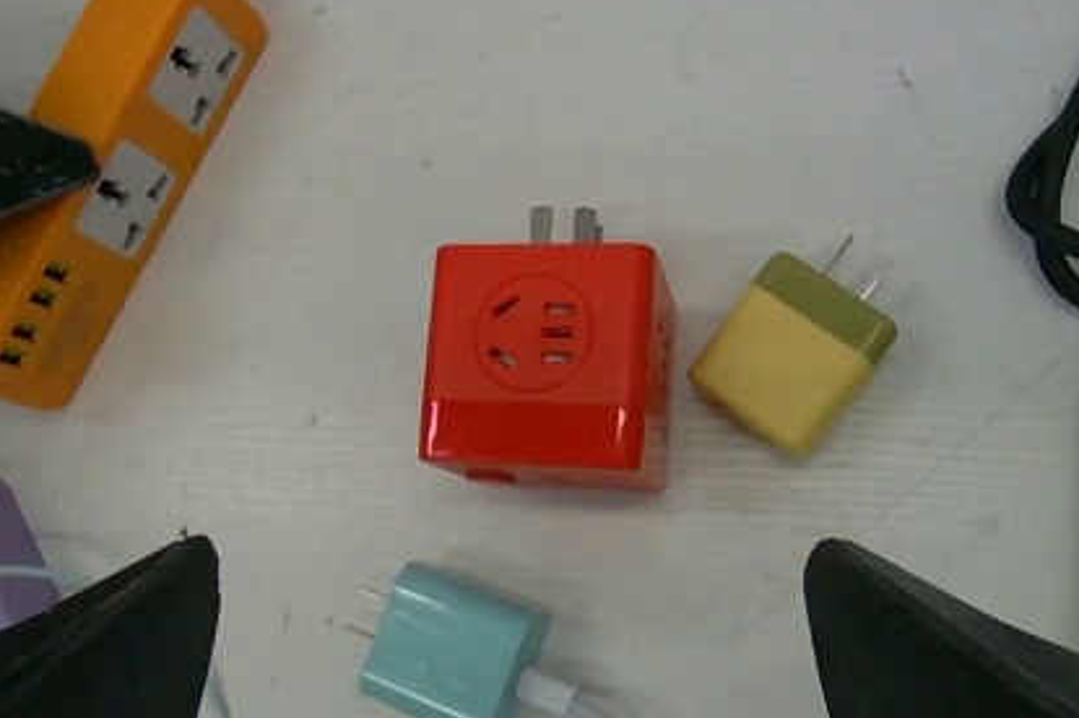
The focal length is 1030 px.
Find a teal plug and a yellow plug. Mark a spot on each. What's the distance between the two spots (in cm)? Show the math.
Teal plug: at (456, 646), depth ≈ 28.8 cm
Yellow plug: at (791, 355), depth ≈ 27.7 cm
Offset across the image ≈ 12.2 cm
Depth offset = 28.8 - 27.7 = 1.1 cm
Straight-line distance = sqrt(offset across the image^2 + depth offset^2) = sqrt(12.2^2 + 1.1^2) = 12.2 cm
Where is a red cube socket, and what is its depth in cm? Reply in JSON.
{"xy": [547, 362], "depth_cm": 26.0}
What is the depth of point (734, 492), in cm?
30.2
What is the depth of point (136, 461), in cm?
35.4
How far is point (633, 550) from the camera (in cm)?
30.7
